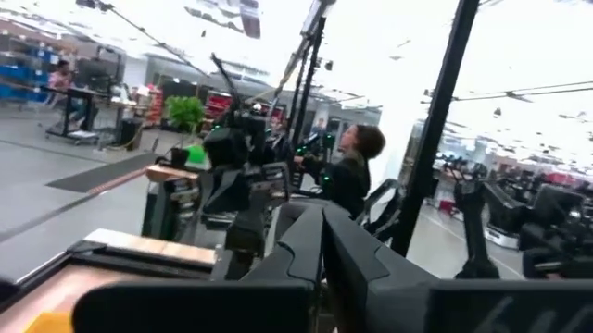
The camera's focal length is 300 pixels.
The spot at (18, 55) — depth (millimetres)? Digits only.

4861

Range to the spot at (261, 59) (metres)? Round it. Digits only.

4.99

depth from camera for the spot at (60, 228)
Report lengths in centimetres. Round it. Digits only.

241

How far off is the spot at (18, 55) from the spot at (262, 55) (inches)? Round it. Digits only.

157

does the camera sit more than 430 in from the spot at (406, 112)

No

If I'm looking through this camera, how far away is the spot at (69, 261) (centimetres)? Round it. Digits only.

63

